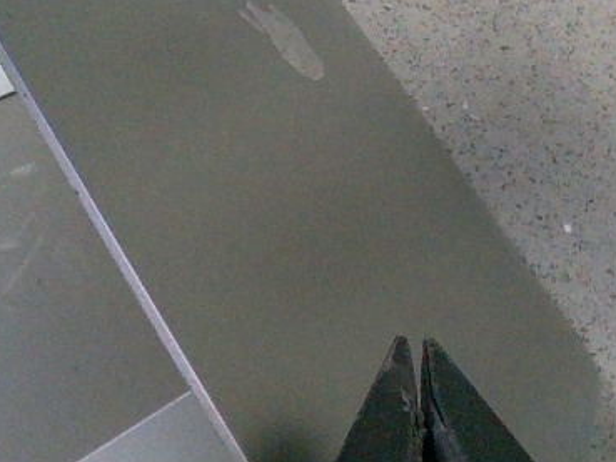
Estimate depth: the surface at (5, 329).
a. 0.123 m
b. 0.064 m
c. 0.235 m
c
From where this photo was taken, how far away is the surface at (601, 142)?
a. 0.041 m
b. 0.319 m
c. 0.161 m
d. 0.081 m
b
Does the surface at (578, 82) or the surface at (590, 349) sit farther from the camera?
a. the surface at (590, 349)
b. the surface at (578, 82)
b
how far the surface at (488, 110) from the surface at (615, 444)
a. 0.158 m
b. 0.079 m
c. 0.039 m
a
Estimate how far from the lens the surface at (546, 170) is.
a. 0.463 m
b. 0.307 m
b
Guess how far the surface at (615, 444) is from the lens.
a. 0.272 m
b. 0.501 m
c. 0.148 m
a
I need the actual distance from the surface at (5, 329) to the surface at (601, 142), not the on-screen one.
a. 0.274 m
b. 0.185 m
a
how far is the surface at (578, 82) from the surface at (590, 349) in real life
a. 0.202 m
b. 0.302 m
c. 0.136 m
c
